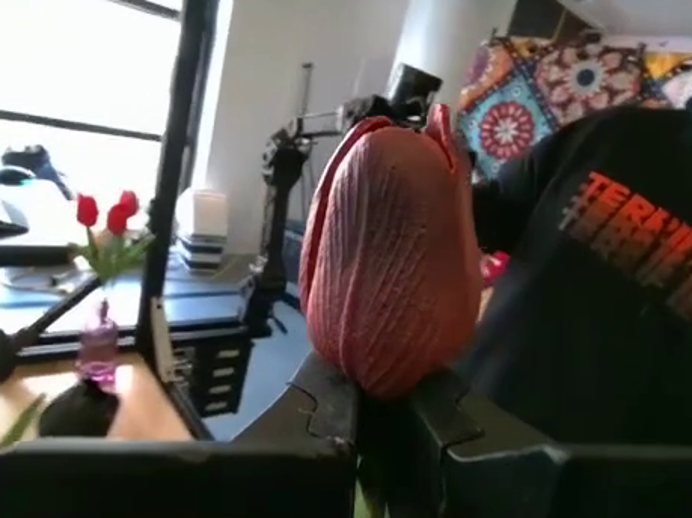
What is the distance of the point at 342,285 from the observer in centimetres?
8.7

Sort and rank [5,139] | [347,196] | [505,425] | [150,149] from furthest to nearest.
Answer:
[150,149] → [5,139] → [347,196] → [505,425]

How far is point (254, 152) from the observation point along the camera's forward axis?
366.3cm

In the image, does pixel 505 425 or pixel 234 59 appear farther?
pixel 234 59

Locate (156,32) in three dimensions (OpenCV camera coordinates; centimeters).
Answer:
(-132.5, -158.0, 331.1)

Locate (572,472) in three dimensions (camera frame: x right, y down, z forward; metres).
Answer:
(0.016, 0.015, 0.035)

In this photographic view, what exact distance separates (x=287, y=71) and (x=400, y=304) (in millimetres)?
3810

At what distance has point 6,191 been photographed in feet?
4.28

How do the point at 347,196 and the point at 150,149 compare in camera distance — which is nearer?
the point at 347,196

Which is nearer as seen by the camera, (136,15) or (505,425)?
(505,425)

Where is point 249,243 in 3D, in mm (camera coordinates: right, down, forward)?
(-751, -122, 3743)

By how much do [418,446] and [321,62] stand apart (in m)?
3.88

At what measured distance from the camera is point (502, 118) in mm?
1884

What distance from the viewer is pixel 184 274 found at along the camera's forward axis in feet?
10.91

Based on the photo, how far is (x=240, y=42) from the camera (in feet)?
11.03

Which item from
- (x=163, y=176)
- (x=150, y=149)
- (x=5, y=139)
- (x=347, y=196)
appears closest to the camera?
(x=347, y=196)

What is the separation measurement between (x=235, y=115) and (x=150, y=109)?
617 mm

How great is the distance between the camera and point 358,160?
0.09 meters

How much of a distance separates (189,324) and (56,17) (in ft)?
9.62

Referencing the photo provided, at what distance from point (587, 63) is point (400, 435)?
6.465 feet

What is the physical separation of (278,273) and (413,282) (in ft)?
3.14

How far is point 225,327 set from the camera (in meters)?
1.02

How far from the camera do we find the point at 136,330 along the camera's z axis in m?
0.87
